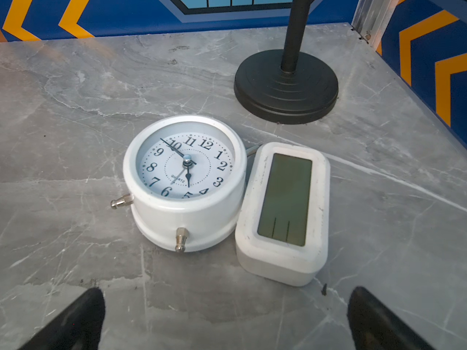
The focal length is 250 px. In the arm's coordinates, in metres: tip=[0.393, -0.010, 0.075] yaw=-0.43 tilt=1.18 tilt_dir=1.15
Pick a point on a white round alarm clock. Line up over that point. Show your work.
White round alarm clock: pixel (186, 181)
Spot straight below the gripper: (224, 329)
Offset right in the picture ≈ -0.024 m
Offset up in the picture ≈ 0.069 m
Picture right, in the arm's axes = (cos(yaw), sin(yaw)) = (cos(-0.43), sin(-0.43)) = (0.909, -0.417)
Picture up, in the arm's axes = (-sin(yaw), cos(yaw)) = (0.417, 0.909)
Move = offset right × picture right + offset up × picture up = -0.024 × (0.909, -0.417) + 0.069 × (0.417, 0.909) = (0.007, 0.073) m
Target = tip + move = (0.393, -0.010) + (0.007, 0.073) = (0.400, 0.063) m
Length of the move = √(0.007² + 0.073²) = 0.073 m
Lined up before the move (within 0.02 m)? 0.073 ≥ 0.02, so no
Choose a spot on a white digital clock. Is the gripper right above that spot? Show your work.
White digital clock: pixel (283, 212)
Spot straight below the gripper: (224, 329)
Offset right in the picture ≈ 0.038 m
Offset up in the picture ≈ 0.054 m
Picture right, in the arm's axes = (cos(yaw), sin(yaw)) = (cos(-0.43), sin(-0.43)) = (0.909, -0.417)
Picture up, in the arm's axes = (-sin(yaw), cos(yaw)) = (0.417, 0.909)
Move = offset right × picture right + offset up × picture up = 0.038 × (0.909, -0.417) + 0.054 × (0.417, 0.909) = (0.057, 0.033) m
Target = tip + move = (0.393, -0.010) + (0.057, 0.033) = (0.450, 0.023) m
Length of the move = √(0.057² + 0.033²) = 0.066 m
Lined up (within 0.02 m)? 0.066 ≥ 0.02, so no
